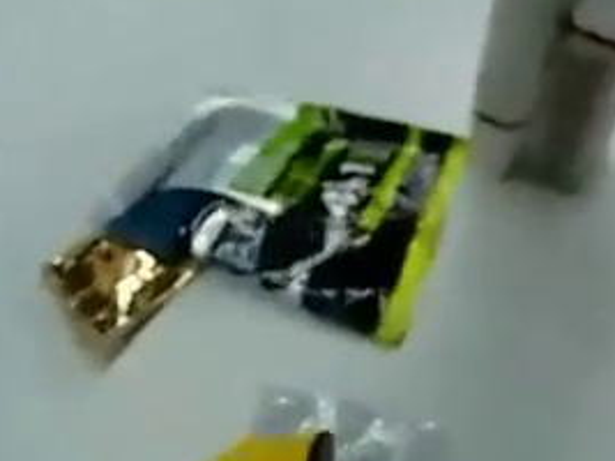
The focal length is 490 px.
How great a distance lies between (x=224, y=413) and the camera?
0.518 ft

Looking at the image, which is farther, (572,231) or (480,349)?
(572,231)

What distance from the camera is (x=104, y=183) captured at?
24.5cm

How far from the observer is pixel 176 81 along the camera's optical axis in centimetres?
30.5

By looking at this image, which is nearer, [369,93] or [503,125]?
[503,125]

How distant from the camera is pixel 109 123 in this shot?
0.282 m

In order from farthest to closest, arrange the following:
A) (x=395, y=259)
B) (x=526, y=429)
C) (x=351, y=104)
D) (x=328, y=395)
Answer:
(x=351, y=104) → (x=395, y=259) → (x=328, y=395) → (x=526, y=429)

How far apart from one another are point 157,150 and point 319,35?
0.149 metres

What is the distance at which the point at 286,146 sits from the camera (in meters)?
0.241

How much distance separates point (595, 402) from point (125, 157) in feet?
0.821

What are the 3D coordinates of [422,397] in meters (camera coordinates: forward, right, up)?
(0.152, 0.035, -0.055)

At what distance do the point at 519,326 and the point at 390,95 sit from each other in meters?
0.158

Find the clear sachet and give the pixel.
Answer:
[344, 455]

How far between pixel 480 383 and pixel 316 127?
15.2 centimetres

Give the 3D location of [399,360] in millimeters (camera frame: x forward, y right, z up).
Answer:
(162, 30, -44)

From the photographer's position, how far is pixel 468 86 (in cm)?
27.5

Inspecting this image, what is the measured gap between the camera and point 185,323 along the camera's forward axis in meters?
0.184

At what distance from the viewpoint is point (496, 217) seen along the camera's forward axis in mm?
200
